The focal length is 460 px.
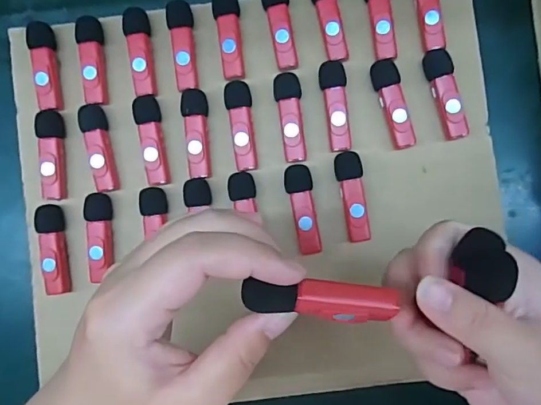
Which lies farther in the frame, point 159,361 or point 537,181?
point 537,181

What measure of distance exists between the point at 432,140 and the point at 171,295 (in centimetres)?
24.9

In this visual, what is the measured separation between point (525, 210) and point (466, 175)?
1.99 inches

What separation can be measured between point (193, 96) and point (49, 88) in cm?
10.7

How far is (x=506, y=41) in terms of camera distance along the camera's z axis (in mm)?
344

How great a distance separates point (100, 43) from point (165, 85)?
0.183 feet

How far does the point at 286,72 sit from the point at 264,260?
20.2cm

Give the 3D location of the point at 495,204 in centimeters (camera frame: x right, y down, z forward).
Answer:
(16.2, 0.1, 32.9)

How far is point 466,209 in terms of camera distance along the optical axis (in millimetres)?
330

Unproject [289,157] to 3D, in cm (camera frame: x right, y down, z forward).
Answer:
(1.4, -3.3, 33.0)

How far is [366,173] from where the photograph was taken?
0.342 meters

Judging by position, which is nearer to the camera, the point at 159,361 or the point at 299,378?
the point at 159,361

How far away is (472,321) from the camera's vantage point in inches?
7.38

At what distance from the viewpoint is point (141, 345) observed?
0.163 meters

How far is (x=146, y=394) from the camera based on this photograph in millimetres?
170

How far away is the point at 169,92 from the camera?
1.147ft

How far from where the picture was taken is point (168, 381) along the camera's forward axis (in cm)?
17.7

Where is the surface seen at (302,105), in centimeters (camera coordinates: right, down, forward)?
(2.4, -7.3, 34.1)

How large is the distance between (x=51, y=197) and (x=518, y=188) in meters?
0.344

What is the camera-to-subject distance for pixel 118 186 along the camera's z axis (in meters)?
0.341
